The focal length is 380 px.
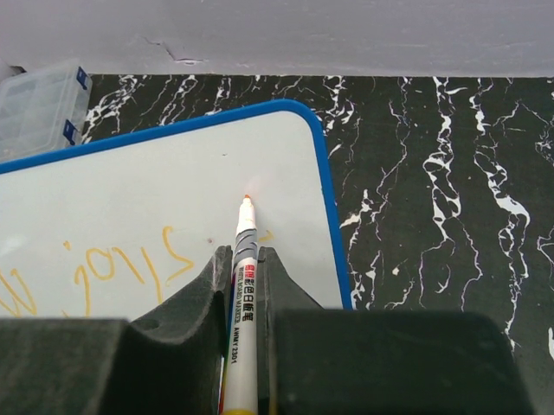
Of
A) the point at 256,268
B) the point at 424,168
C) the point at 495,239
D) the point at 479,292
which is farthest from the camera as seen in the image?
the point at 424,168

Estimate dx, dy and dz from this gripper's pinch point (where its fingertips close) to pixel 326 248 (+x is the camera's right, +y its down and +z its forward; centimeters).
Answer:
(4.0, 0.4, 6.2)

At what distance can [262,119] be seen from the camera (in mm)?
195

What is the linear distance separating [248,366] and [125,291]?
0.174 m

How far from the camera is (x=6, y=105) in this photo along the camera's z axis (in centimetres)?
54.0

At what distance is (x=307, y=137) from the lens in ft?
0.636

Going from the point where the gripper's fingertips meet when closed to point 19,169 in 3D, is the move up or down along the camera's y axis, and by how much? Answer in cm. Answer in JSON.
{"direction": "up", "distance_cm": 4.1}

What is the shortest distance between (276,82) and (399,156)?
20.2cm

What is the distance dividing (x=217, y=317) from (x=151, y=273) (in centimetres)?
16.5

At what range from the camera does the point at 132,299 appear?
0.236 meters

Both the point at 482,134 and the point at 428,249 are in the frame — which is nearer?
the point at 428,249

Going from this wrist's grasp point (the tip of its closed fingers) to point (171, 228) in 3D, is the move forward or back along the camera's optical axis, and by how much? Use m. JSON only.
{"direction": "forward", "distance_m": 0.070}

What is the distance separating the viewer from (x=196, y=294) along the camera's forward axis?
0.094 meters

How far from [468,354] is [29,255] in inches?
10.17

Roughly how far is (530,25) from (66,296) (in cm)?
48.1

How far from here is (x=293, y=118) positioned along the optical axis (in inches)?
7.62

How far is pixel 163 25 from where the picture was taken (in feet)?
1.681

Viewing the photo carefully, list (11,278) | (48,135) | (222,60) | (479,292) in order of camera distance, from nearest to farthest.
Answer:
(11,278)
(479,292)
(48,135)
(222,60)

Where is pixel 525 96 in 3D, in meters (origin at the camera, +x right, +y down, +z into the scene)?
(0.264, -0.118, 0.403)

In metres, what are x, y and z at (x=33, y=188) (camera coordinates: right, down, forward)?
(-0.140, -0.011, 0.211)

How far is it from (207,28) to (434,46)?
0.285m

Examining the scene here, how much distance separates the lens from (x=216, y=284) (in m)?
0.102

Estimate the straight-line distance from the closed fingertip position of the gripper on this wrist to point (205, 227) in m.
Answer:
0.073

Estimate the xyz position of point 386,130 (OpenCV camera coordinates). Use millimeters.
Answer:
(120, -84, 416)

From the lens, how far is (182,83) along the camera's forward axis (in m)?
0.542

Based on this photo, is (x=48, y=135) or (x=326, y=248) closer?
(x=326, y=248)

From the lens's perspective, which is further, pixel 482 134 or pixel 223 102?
pixel 223 102
